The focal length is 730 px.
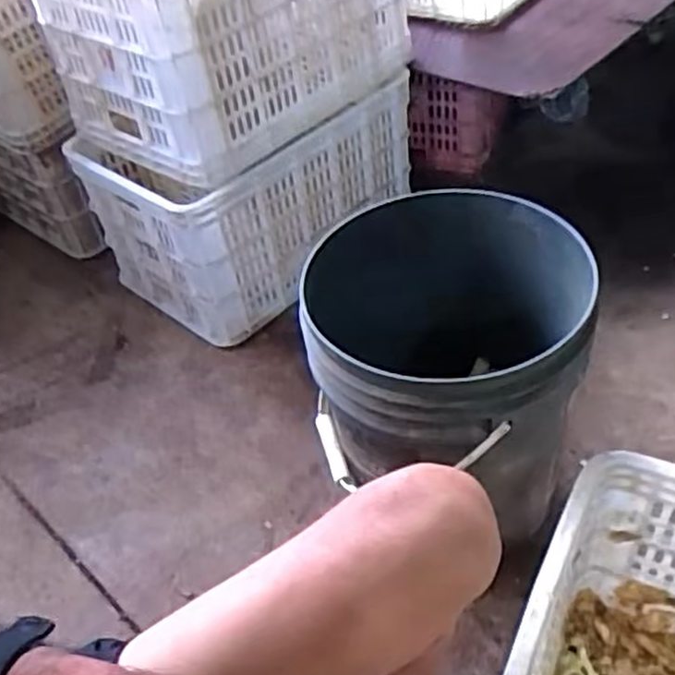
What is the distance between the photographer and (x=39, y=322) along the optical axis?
4.630ft

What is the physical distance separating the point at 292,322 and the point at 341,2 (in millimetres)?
532

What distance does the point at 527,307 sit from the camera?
0.871 meters

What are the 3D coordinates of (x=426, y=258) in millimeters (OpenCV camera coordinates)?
(108, -97, 893)

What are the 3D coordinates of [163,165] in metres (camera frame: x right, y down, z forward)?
(-0.267, -0.264, 1.136)

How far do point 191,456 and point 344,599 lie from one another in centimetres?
72.9

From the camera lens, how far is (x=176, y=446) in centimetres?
113.0

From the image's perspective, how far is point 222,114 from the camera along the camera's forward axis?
107.4 cm

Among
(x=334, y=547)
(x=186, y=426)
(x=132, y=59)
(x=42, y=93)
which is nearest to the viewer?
(x=334, y=547)

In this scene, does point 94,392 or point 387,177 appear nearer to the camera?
point 94,392

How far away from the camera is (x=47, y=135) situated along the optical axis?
1.311 meters

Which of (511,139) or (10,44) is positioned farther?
(511,139)

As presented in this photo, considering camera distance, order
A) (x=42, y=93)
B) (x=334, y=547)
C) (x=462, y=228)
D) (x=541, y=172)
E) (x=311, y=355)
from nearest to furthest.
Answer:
(x=334, y=547) → (x=311, y=355) → (x=462, y=228) → (x=42, y=93) → (x=541, y=172)

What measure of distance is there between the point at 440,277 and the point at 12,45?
84.6cm

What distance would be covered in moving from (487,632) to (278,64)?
0.847 metres

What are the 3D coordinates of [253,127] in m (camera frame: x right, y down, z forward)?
(-0.128, -0.320, 1.126)

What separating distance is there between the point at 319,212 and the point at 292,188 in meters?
0.087

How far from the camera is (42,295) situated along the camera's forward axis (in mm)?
1467

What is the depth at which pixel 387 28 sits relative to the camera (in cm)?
128.7

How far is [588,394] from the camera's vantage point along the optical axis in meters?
1.096

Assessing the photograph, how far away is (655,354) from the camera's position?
1138mm

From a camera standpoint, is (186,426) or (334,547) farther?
(186,426)

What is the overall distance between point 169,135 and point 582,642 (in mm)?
879
